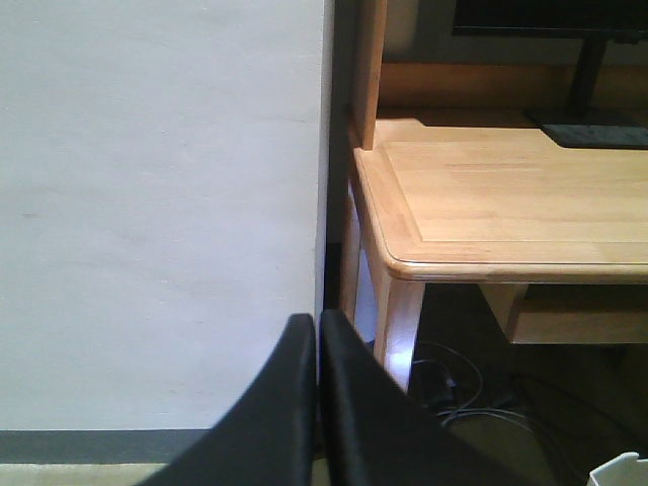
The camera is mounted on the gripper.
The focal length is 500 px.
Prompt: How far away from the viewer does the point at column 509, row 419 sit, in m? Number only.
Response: 1.222

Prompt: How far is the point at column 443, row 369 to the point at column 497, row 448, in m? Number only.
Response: 0.223

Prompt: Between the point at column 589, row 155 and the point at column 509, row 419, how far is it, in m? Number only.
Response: 0.751

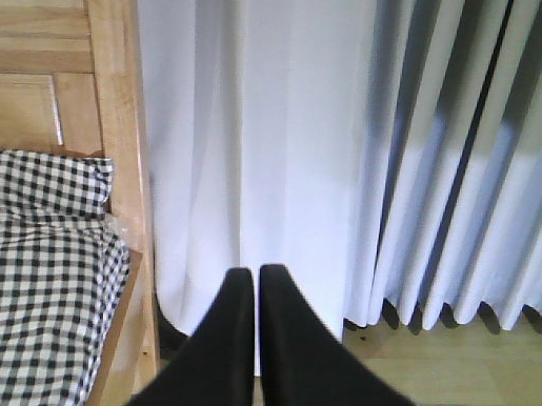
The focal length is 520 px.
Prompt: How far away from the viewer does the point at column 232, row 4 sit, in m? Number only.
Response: 0.818

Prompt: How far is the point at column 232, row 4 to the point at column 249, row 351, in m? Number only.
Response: 0.812

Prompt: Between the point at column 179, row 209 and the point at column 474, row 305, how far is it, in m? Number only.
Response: 0.805

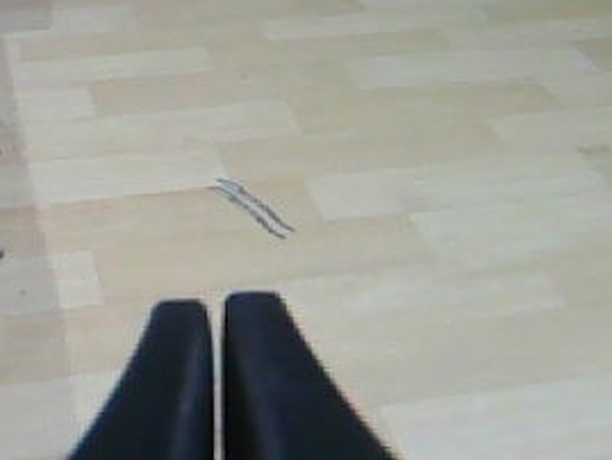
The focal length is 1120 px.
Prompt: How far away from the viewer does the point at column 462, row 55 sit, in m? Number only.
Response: 2.219

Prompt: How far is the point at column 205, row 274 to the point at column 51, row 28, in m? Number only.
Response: 0.823

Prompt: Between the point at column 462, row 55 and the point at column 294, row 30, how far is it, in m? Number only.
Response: 0.335

